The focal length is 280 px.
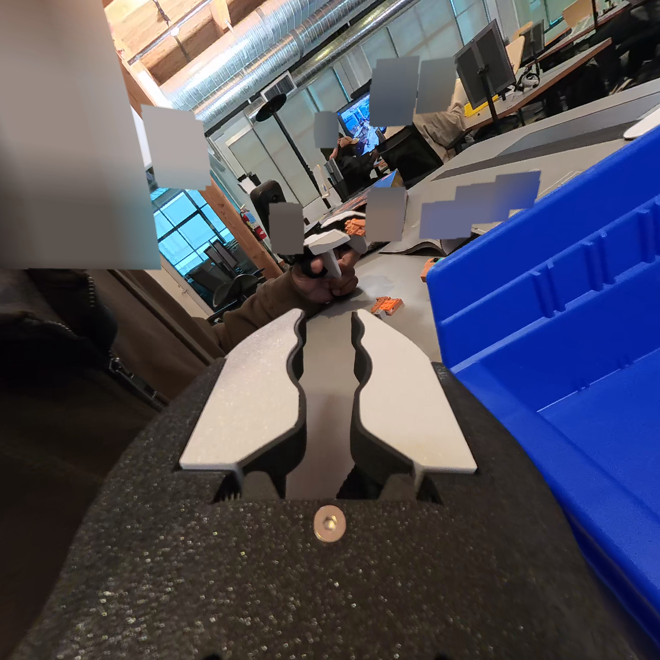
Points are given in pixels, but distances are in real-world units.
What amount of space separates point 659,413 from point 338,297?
1.242 feet

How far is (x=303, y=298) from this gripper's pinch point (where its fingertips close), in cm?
30.8

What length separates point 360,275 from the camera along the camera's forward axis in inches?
19.48

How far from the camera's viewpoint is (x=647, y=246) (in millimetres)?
122

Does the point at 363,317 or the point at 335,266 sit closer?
the point at 363,317

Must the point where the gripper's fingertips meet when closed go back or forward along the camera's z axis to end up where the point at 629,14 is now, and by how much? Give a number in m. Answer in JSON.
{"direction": "forward", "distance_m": 2.227}

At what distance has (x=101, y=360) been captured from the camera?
21.6 centimetres

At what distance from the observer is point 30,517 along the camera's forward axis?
143 mm

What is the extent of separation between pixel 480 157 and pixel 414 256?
447 mm

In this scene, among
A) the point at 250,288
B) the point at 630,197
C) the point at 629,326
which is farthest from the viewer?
the point at 250,288

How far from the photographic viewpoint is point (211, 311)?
4320 mm

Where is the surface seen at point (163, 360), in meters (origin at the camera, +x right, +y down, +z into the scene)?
(-0.175, 0.032, 0.291)

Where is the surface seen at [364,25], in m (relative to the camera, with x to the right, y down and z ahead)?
(0.625, -5.448, 4.962)

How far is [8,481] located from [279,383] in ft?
0.56

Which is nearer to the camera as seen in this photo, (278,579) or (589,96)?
(278,579)

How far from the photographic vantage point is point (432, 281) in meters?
0.12

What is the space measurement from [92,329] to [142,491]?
18.4cm

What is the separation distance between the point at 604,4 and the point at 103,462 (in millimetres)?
5554

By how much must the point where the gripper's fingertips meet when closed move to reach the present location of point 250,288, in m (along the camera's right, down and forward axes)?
(-0.188, -0.090, 0.515)

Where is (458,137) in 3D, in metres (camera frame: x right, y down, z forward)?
(0.949, -1.429, 2.053)

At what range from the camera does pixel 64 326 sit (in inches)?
6.56

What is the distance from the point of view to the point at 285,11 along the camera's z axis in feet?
11.68

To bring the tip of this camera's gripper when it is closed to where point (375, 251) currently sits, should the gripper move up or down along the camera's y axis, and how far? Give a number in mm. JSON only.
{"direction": "up", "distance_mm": 149}

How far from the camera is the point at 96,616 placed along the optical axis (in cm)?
3.9

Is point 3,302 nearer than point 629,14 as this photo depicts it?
Yes

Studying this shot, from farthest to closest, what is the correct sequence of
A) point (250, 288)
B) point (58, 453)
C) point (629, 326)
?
point (250, 288) > point (58, 453) > point (629, 326)
